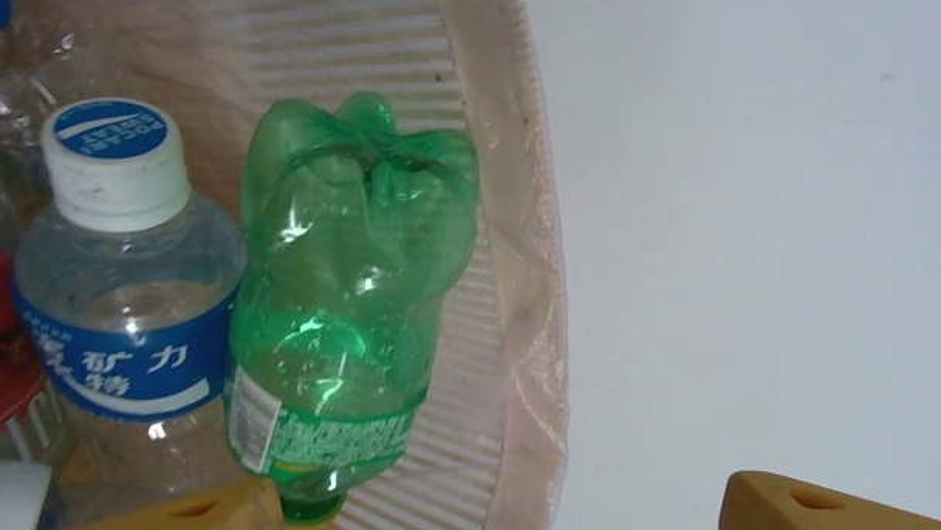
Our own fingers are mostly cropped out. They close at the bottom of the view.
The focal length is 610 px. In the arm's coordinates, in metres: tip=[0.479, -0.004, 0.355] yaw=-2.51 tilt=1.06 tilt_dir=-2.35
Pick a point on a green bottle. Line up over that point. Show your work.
Green bottle: pixel (349, 307)
Going straight down, the gripper lands at: (55, 343)
Error right in the picture ≈ 0.039 m
Error up in the picture ≈ 0.009 m
Picture right, in the arm's axes = (cos(yaw), sin(yaw)) = (cos(-2.51), sin(-2.51)) = (-0.807, -0.590)
Picture up, in the arm's axes = (-sin(yaw), cos(yaw)) = (0.590, -0.807)
Move = error right × picture right + error up × picture up = 0.039 × (-0.807, -0.590) + 0.009 × (0.590, -0.807) = (-0.026, -0.030) m
Target = tip + move = (0.479, -0.004) + (-0.026, -0.030) = (0.453, -0.034) m
Distance to move = √((-0.026)² + (-0.030)²) = 0.040 m
Lined up before moving (within 0.02 m)? 0.040 ≥ 0.02, so no
